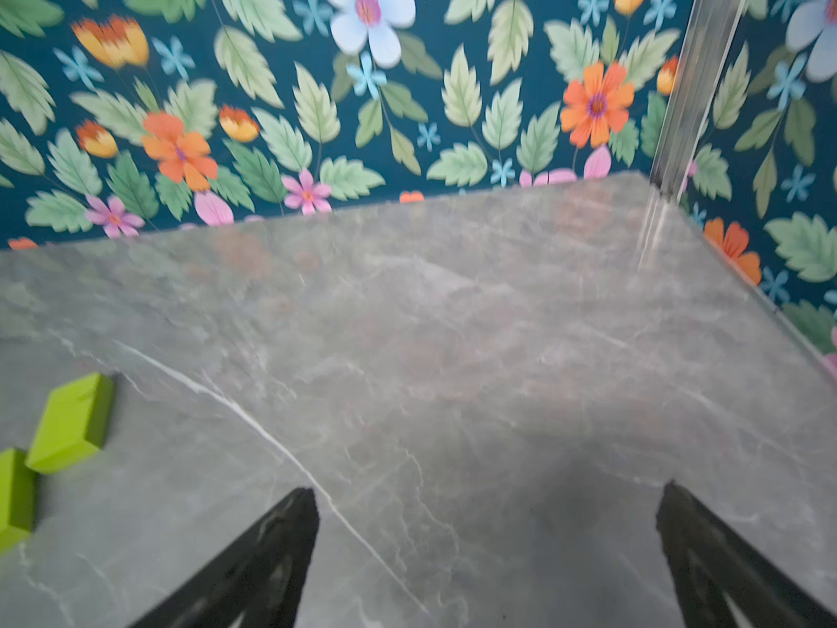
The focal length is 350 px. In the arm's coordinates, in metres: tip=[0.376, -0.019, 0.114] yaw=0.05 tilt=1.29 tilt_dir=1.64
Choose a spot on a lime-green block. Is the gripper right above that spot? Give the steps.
Lime-green block: pixel (69, 439)
Spot straight below the gripper: (491, 603)
Offset right in the image ≈ -0.273 m
Offset up in the image ≈ 0.078 m
Image right, in the arm's axes = (cos(yaw), sin(yaw)) = (cos(0.05), sin(0.05)) = (0.999, 0.050)
Image up, in the arm's axes = (-sin(yaw), cos(yaw)) = (-0.050, 0.999)
Move = offset right · image right + offset up · image up = -0.273 · (0.999, 0.050) + 0.078 · (-0.050, 0.999) = (-0.277, 0.064) m
New position = tip + move = (0.376, -0.019) + (-0.277, 0.064) = (0.099, 0.045) m
Length of the move = √((-0.277)² + 0.064²) = 0.284 m
Lined up (within 0.02 m)? 0.284 ≥ 0.02, so no
